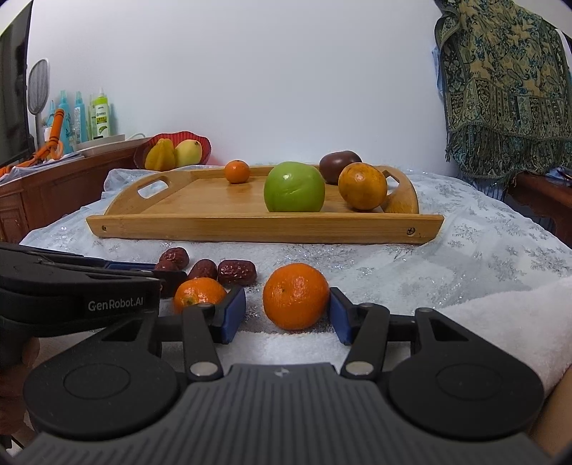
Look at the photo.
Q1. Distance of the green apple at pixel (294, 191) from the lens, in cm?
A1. The depth is 23.0 centimetres.

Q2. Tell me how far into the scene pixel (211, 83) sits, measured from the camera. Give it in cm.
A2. It's about 71.9 centimetres away.

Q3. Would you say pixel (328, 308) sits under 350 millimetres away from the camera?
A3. yes

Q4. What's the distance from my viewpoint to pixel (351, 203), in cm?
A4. 27.4 centimetres.

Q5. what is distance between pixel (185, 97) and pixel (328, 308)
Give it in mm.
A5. Straight line: 831 millimetres.

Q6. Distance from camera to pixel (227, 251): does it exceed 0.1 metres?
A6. yes

